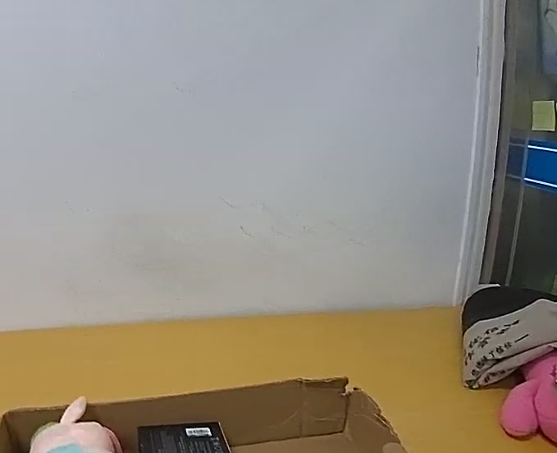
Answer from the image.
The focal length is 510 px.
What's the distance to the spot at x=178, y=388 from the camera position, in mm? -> 753
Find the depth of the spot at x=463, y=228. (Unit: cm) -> 121.2
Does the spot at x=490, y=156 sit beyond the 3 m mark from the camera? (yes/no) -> no
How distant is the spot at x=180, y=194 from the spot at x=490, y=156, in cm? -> 74.4
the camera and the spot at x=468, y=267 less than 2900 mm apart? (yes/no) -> yes
